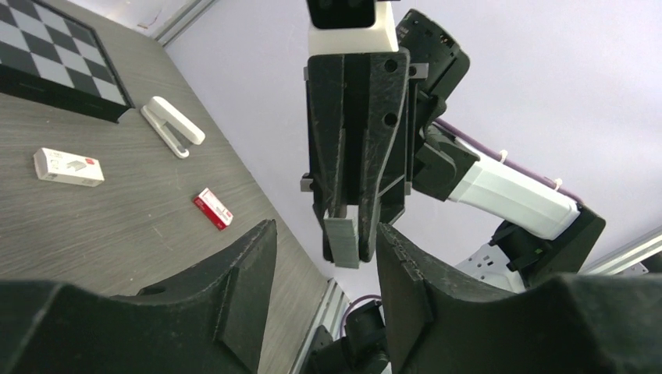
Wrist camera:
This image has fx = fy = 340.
Query: Given pixel [488, 86] and pixel [454, 286], return the one closer to the camera.
Result: pixel [454, 286]
Query: Pixel [603, 97] is how far from the camera? No need to be exact. Write numbers in words.
Result: sixty-eight centimetres
Query: Where along the depth axis is pixel [254, 266], counting from the camera? No need to be exact. Write numbers in words.
Result: ten centimetres
Query: Is the distance from the camera to pixel [157, 140] greater than the distance to pixel [518, 63]?
Result: nope
Query: From where this photo was taken, how far away is pixel [628, 29]? No need to be exact. Write numbers in words.
Result: sixty-five centimetres
Query: I want to know how far pixel [518, 63] is from pixel [603, 97]. No need to be exact. Write numbers in words.
Result: eighteen centimetres
